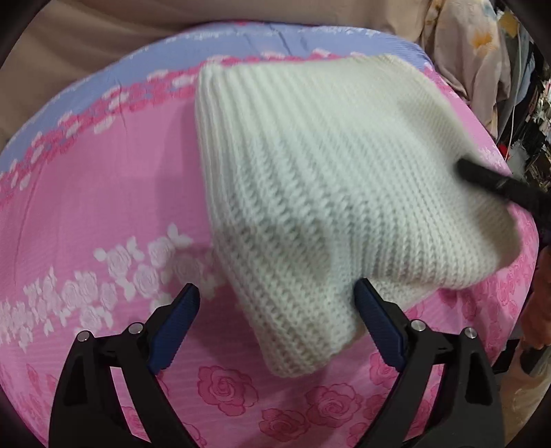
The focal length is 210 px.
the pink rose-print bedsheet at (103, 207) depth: 145 mm.
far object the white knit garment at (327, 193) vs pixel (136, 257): Pixel (136, 257).
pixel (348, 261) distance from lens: 101 mm.
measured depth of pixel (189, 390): 102 mm.
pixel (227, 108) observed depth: 117 mm.
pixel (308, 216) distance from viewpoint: 92 mm.
